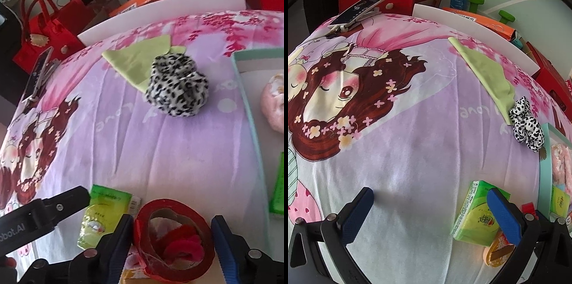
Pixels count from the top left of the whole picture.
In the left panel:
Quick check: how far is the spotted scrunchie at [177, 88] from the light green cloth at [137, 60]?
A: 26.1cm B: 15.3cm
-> B
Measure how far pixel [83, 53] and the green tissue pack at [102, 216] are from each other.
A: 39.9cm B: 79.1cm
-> A
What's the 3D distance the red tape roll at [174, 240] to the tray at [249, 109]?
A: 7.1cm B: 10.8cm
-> B
